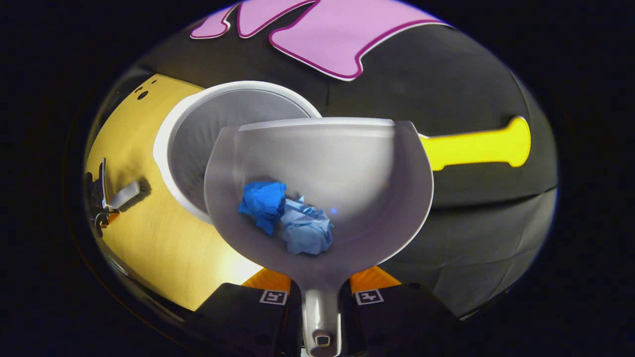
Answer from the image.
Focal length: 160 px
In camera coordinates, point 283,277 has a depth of 8.7 centimeters.
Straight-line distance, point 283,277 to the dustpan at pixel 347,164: 12.2 centimeters.
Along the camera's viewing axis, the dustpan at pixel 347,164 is 14.8 centimeters out.
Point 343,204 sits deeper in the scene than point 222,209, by 2.9 centimeters.
